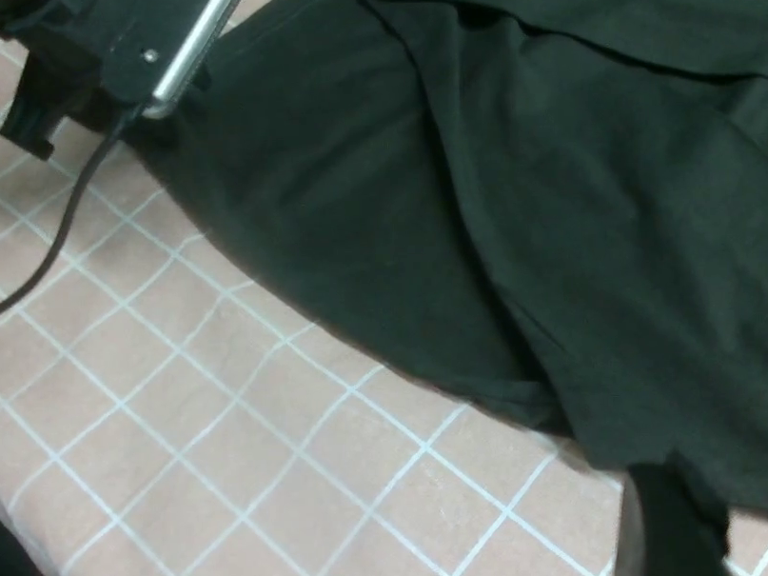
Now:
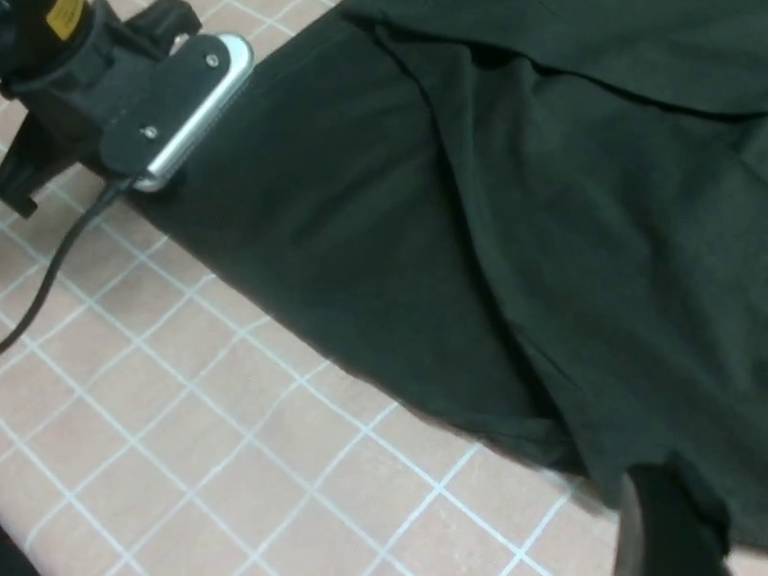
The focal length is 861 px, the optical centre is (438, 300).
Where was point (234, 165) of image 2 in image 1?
[218, 126]
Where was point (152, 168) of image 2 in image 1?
moved
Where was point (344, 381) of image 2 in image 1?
[329, 343]
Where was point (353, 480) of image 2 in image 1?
[340, 441]
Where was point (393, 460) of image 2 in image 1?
[380, 421]
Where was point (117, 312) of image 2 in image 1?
[103, 273]
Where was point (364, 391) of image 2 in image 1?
[350, 354]
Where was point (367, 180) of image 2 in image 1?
[353, 141]
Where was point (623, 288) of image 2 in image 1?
[611, 250]
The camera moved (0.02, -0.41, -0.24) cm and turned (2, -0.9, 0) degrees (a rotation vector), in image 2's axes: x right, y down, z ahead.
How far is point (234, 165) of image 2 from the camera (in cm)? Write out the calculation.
In image 1: (218, 126)
Lens distortion: small
With the camera's turn undone = (218, 126) rotated by (-2, 0.9, 0) degrees = (234, 158)
Disparity in y = 158 - 165 = -7 px, too small to triangulate
Depth ≈ 55.8 cm
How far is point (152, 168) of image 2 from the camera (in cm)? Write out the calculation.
In image 1: it moved, so can't triangulate
Depth ≈ 40.2 cm
